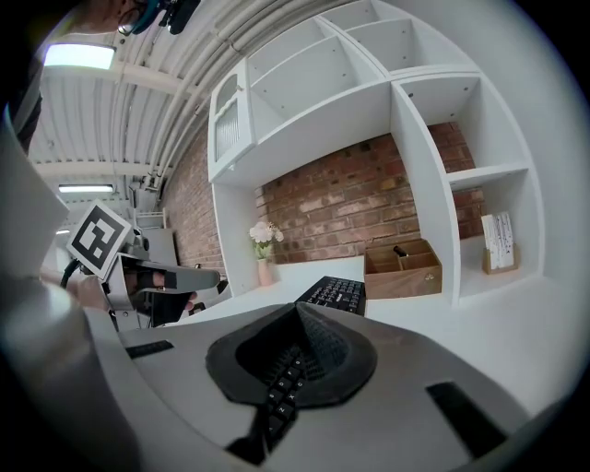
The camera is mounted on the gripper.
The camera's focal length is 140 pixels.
Camera-to-pixel column 273, row 266 range? Round it. 28 inches.
hey which is further back, pixel column 178, row 222 or pixel column 266, row 253 Pixel column 178, row 222.
What depth would a depth sensor at the camera report for pixel column 376, row 265? Round it. 16 inches.
From the camera, how far is pixel column 186, row 147? Round it. 61 inches.
From the camera's viewpoint, is pixel column 315, row 299 closer in than pixel column 368, row 260? Return a boolean. True
What's the straight distance from pixel column 273, row 266 over to pixel column 178, row 222? Round it. 82 inches.
